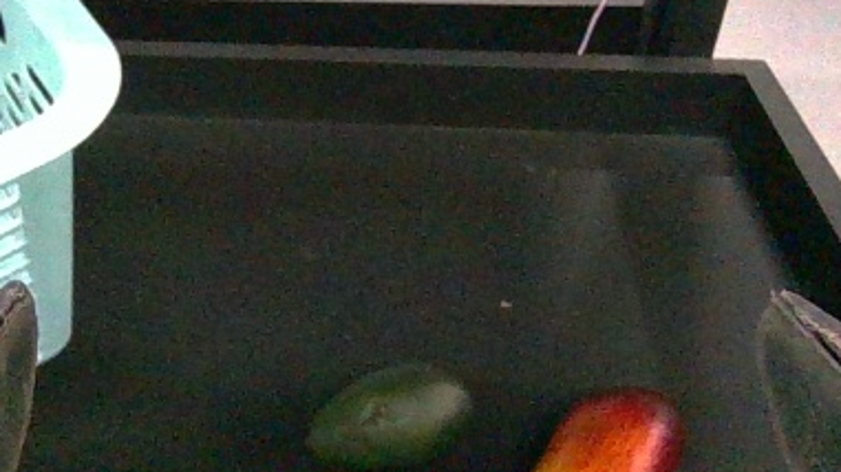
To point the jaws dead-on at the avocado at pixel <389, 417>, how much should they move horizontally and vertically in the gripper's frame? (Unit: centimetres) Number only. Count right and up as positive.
(2.8, -32.9)
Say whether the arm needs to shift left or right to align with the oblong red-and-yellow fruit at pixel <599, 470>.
right
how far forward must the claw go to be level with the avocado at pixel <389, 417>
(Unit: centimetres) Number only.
27.5
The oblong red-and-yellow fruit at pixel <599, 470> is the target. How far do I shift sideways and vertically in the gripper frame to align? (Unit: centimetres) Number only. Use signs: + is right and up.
(13.7, -32.4)
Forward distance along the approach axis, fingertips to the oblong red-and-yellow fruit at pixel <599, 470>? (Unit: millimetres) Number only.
235
